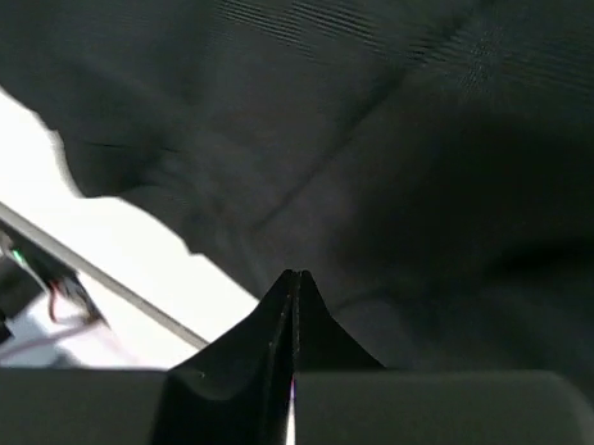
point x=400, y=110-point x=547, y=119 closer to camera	point x=547, y=119
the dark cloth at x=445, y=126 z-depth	4.9in
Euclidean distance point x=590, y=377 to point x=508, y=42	4.4in
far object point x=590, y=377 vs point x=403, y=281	point x=403, y=281
